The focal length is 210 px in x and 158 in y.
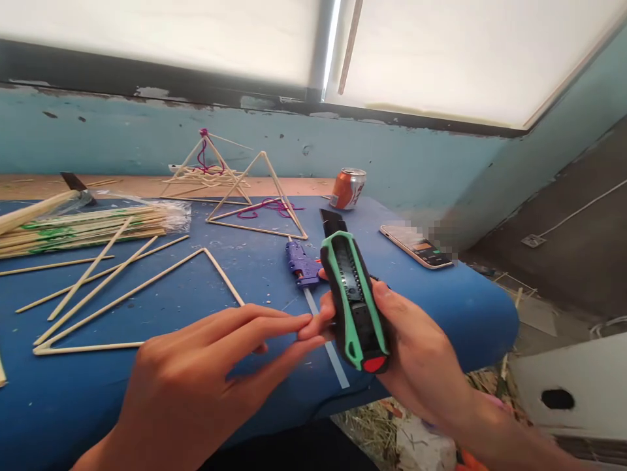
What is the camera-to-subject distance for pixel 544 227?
4.304 feet

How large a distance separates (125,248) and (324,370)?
343mm

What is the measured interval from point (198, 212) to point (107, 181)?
294mm

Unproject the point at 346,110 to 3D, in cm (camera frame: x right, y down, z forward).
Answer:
(9.6, -47.5, 59.3)

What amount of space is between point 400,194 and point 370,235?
67.4 cm

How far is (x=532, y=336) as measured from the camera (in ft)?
3.662

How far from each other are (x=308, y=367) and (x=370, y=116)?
0.798 metres

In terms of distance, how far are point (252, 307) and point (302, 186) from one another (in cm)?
52.5

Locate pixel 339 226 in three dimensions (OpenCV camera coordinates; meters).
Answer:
(0.022, -0.010, 0.175)

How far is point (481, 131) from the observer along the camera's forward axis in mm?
771

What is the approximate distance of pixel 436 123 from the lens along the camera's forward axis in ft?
2.285

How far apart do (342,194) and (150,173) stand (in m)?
0.538

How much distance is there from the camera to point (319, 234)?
39.9 cm

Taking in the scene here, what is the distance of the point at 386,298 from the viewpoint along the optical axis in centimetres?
15.7

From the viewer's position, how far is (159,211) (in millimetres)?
364

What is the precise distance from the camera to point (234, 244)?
13.72 inches

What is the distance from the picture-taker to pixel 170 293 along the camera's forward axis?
25.8cm

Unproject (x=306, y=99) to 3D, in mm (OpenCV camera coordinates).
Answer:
(-18, -476, 548)
